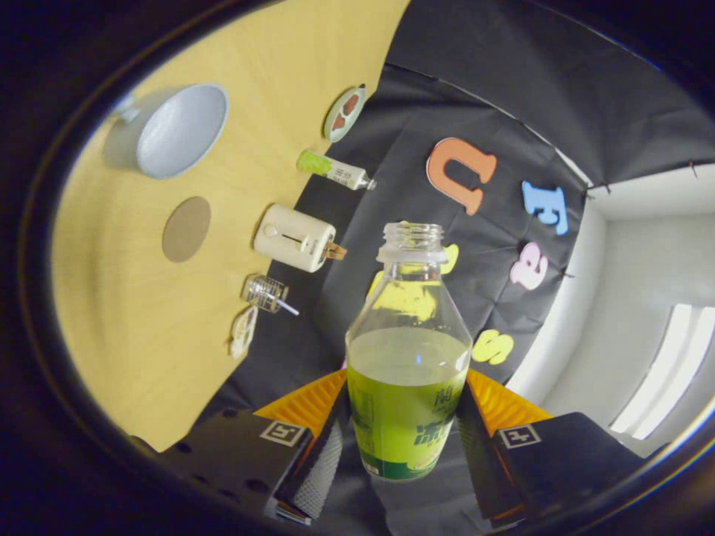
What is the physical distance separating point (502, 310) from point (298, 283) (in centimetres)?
88.6

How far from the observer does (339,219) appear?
80.2cm

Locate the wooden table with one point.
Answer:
(127, 350)

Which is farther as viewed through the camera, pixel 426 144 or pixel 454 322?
pixel 426 144

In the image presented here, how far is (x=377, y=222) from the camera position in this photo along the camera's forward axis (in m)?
0.817

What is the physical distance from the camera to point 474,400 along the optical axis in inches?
3.47

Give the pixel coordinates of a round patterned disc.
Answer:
(344, 113)

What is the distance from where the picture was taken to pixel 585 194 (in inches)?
33.11

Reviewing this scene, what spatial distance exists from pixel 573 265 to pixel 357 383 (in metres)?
1.481

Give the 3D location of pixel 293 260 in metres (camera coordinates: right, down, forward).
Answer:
(-0.145, -0.018, 0.531)

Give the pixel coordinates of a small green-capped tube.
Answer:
(334,170)

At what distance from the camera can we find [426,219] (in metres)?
0.821

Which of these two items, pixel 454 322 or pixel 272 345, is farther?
pixel 272 345

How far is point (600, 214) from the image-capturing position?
917mm

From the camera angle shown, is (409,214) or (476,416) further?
(409,214)

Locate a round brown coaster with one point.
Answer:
[186, 228]

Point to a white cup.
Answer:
[181, 129]

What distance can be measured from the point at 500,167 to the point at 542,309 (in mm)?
854

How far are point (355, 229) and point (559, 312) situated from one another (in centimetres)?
125.9

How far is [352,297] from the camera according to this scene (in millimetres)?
858

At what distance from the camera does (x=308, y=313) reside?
2.791 feet

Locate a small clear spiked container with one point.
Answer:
[267,292]

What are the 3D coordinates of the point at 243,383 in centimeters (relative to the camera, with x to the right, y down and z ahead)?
(-53.6, 55.7, 84.8)
